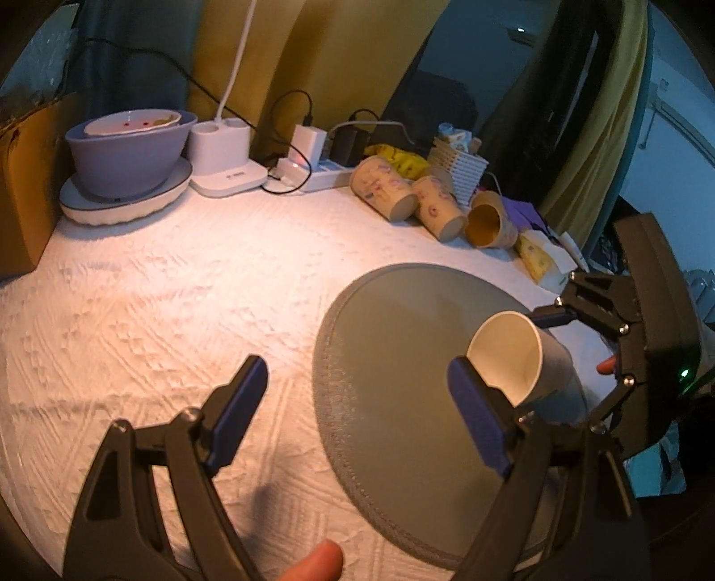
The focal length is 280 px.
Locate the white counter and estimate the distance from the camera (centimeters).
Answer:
(170, 286), 17.0 centimeters

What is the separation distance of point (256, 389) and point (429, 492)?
0.117 m

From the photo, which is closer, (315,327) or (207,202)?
(315,327)

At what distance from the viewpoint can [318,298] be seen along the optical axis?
0.715ft

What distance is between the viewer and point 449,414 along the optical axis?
0.169 m

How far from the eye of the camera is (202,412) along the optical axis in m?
0.071

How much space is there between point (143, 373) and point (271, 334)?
0.298ft

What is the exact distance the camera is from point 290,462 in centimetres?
11.9

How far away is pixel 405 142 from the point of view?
521 millimetres

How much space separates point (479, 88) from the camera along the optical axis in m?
0.607

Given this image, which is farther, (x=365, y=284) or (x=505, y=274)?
(x=505, y=274)

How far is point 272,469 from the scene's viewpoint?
112mm

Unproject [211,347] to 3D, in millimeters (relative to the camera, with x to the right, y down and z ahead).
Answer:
(-90, 36, 151)

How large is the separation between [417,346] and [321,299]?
0.085 meters

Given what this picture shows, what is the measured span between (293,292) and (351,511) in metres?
0.162

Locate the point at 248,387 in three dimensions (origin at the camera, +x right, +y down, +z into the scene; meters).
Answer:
(-0.040, 0.036, 0.092)

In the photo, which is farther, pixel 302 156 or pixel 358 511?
pixel 302 156

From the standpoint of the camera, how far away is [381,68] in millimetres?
337
